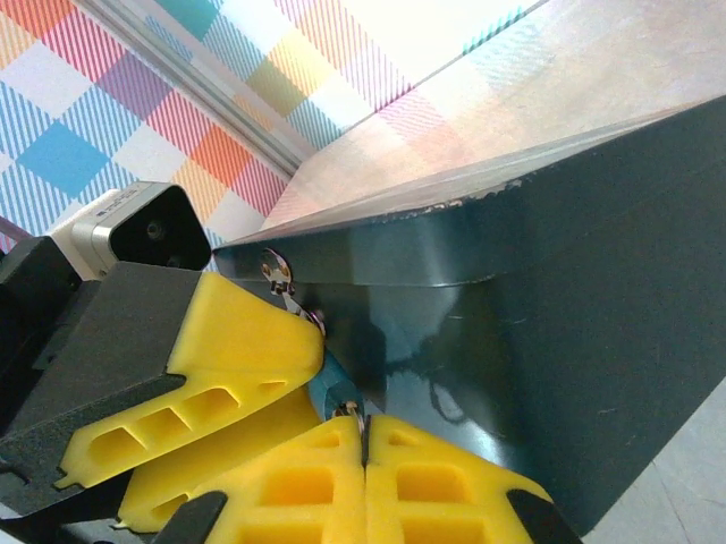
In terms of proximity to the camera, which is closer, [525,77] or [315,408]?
[315,408]

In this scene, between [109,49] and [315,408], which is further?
[109,49]

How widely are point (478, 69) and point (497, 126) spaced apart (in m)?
0.139

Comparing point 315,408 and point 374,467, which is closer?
point 374,467

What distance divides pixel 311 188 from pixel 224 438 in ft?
1.895

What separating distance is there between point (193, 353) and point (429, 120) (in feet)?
1.436

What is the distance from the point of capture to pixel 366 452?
7.5cm

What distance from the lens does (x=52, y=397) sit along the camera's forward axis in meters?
0.095

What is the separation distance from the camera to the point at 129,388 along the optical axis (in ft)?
0.310

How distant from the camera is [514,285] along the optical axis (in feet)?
0.295

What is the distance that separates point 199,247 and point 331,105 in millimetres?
572

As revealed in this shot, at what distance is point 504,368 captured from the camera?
90mm

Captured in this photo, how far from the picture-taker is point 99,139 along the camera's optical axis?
698mm

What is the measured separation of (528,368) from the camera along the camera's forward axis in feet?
0.301

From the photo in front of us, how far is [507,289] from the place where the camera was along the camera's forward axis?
0.089 m

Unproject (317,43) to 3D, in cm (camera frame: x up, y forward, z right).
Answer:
(32.5, 62.5, -5.7)

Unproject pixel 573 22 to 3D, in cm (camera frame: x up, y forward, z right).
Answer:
(21.2, 37.2, 18.2)

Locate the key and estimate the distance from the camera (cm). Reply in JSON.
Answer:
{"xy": [359, 423], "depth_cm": 8.6}
